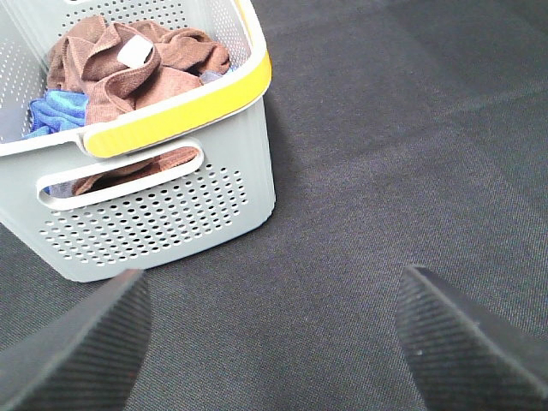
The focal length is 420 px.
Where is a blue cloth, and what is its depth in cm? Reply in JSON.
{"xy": [54, 112], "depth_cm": 47.4}
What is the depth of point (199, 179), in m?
0.351
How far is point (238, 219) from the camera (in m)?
0.412
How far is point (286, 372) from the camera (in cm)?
34.8
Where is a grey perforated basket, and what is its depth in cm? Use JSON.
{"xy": [172, 223], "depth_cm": 38.1}
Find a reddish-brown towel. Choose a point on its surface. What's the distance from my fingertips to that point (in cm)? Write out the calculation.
Where the fingertips would meet: at (272, 297), depth ≈ 12.1 cm
Reddish-brown towel: at (138, 64), depth ≈ 44.8 cm
Forward = object depth − fingertip depth = 44.8 − 12.1 = 32.7 cm
Right of the fingertips ≈ -14.1 cm
Down from the fingertips ≈ -16.0 cm
Straight-line distance = √(forward² + right² + down²) = √(32.7² + (-14.1)² + (-16.0)²) = 39.0 cm
